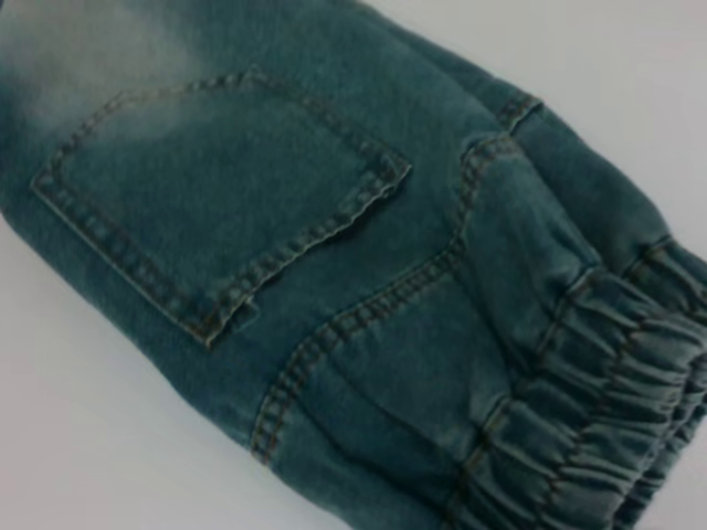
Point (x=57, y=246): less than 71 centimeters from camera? yep
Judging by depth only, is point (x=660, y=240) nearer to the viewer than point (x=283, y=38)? yep
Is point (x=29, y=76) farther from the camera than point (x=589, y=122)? yep
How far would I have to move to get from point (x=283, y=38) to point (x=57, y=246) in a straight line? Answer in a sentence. They're about 15.2 centimeters apart.
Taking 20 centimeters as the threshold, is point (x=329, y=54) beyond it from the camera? yep
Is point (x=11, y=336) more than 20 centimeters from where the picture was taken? yep
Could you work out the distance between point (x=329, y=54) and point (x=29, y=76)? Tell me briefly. Around 15.8 centimeters.
